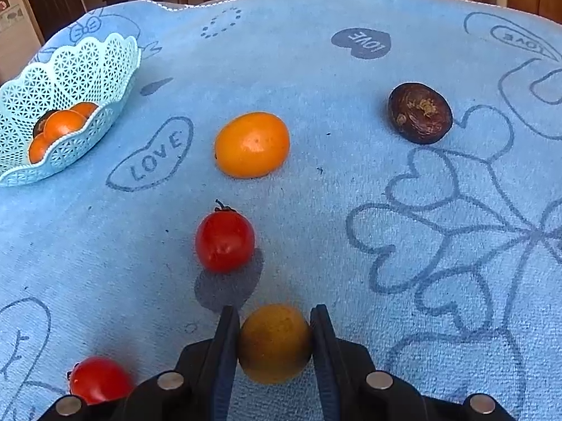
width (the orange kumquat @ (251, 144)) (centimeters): 4.3
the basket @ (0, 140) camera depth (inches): 11.0
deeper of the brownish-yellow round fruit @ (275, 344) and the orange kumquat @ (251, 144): orange kumquat
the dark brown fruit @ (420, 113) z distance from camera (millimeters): 187
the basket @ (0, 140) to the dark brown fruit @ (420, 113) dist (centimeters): 40.3
